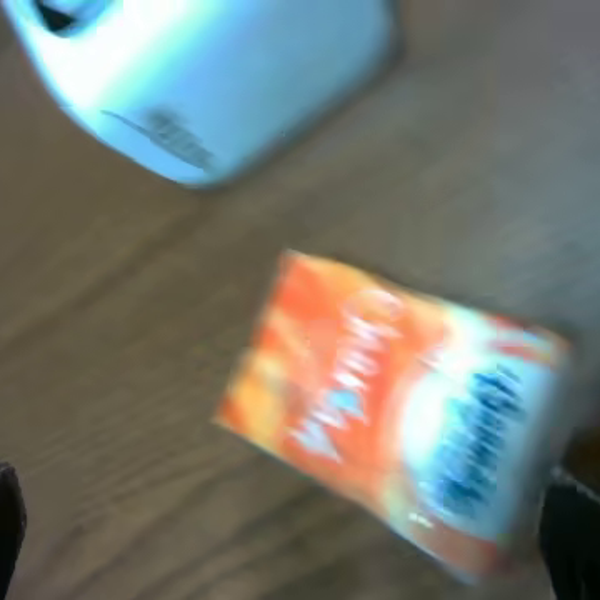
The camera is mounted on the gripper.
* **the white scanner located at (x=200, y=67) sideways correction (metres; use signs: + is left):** 0.02
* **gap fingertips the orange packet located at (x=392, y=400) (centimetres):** 4
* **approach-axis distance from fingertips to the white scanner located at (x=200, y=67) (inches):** 4
